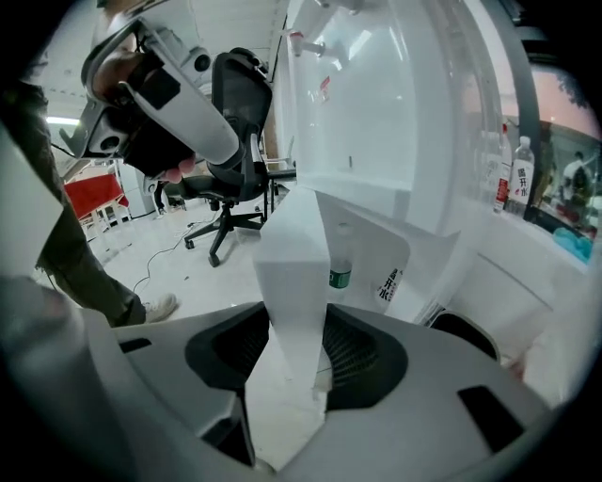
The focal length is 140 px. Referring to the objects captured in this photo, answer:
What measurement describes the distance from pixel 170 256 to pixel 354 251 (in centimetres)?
110.6

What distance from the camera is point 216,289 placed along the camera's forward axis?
0.550 m

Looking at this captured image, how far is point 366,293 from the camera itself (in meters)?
0.327

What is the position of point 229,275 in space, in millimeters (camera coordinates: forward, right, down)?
(630, -332, 187)

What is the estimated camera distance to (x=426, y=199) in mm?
63

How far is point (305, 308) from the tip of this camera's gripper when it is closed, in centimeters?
3.0

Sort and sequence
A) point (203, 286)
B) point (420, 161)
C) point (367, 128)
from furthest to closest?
1. point (203, 286)
2. point (367, 128)
3. point (420, 161)

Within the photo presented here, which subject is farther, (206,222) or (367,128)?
(206,222)

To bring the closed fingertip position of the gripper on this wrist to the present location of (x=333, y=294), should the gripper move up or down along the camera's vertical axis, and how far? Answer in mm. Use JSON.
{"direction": "down", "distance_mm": 107}

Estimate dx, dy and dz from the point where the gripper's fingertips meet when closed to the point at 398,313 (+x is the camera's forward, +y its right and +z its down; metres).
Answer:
(0.033, 0.128, 0.040)

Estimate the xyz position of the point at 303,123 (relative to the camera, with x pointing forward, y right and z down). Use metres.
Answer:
(0.235, 0.009, -0.221)

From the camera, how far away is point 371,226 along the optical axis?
0.277 meters

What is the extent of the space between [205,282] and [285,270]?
70.4 centimetres

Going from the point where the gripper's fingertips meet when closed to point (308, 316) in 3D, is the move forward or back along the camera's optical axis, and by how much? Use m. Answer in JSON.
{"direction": "back", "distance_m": 0.023}

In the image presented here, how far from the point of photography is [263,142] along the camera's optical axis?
281.5cm

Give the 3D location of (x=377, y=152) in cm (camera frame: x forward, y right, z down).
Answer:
(11.6, 7.7, -8.3)

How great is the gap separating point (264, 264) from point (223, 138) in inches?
2.95

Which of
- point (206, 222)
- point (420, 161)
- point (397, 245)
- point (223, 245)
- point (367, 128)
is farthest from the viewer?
point (206, 222)

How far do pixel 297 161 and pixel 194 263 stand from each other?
0.806m

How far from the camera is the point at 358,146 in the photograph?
14.0 cm

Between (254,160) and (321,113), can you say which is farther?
(254,160)

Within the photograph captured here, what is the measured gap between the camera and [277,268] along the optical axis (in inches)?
2.61

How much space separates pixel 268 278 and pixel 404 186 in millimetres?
102

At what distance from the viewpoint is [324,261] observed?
66 millimetres

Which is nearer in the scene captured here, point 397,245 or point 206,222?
point 397,245

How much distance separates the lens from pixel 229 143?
0.070 meters

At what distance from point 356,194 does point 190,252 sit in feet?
3.417
